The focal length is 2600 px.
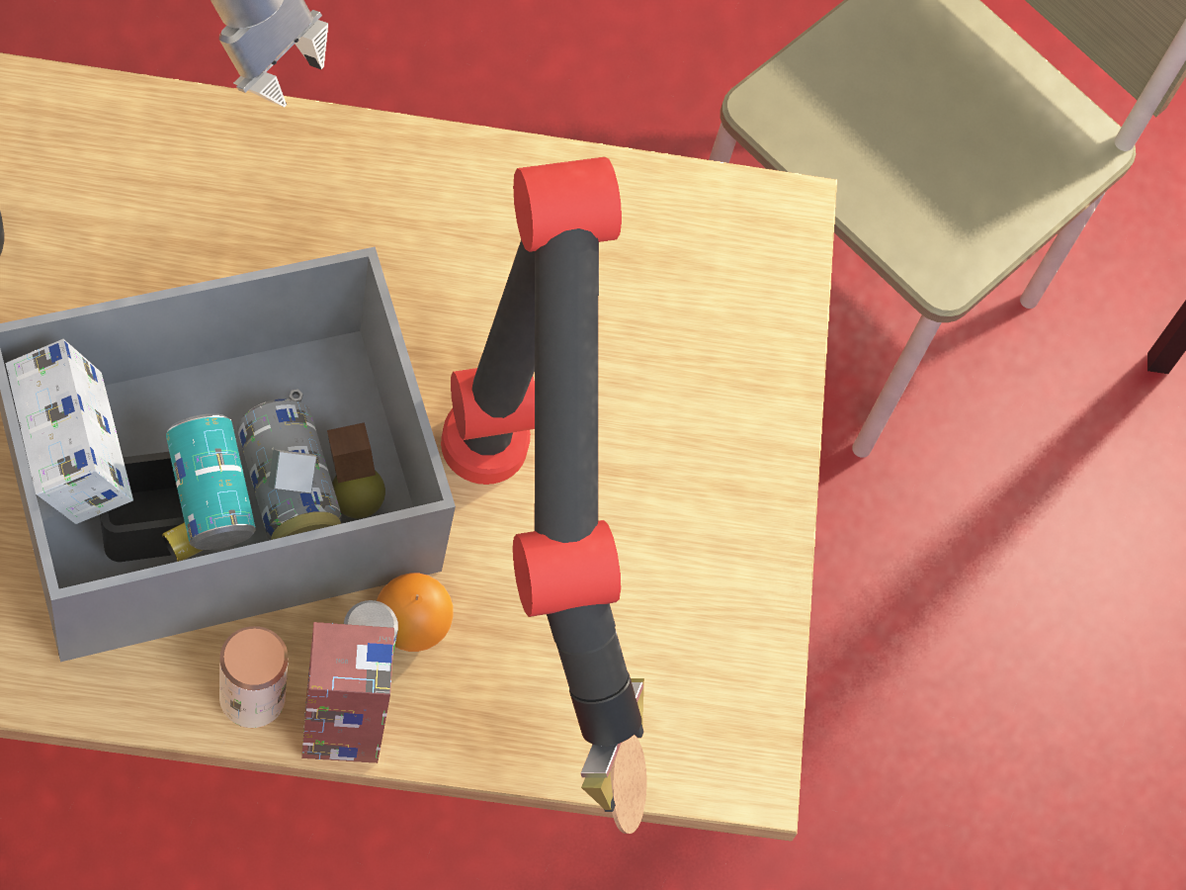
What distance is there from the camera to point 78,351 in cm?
266.4

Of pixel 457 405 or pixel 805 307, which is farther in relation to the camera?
pixel 805 307

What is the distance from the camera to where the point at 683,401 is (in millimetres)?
2837

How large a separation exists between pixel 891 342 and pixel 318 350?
1.325 m

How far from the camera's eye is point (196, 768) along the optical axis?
11.419ft

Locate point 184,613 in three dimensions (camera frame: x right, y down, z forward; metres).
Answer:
(-0.409, 0.169, 2.603)

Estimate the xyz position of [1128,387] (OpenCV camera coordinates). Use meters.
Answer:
(0.806, -0.087, 3.920)

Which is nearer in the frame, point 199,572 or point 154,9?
point 199,572

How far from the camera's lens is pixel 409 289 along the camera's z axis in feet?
9.353

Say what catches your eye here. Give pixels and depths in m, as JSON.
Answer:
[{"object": "can", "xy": [253, 676], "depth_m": 2.513}, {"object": "ball", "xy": [360, 495], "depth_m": 2.680}]

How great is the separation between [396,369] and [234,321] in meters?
0.189

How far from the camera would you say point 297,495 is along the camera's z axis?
103.60 inches

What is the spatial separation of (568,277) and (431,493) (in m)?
0.501

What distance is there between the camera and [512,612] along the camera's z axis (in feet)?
8.883

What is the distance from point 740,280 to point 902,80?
749 mm

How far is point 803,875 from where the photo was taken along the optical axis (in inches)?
138.98

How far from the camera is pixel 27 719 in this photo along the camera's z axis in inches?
102.00

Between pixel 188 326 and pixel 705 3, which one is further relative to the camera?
pixel 705 3
